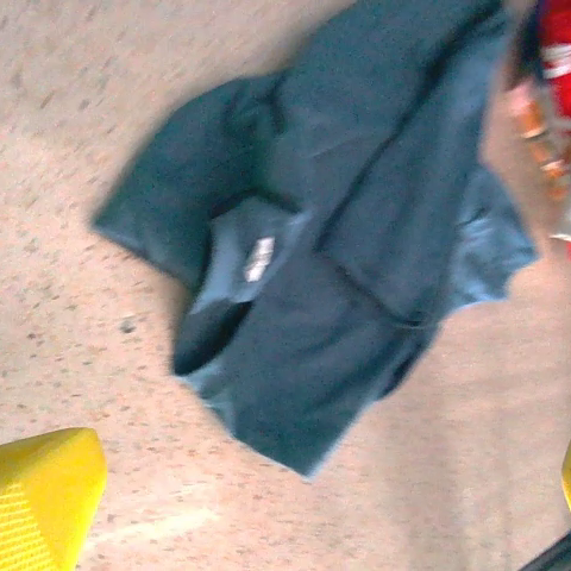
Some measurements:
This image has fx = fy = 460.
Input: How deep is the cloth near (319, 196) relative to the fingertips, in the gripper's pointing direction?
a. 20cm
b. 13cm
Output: a.
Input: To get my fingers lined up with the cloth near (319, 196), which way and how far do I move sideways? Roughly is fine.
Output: Left 1cm.
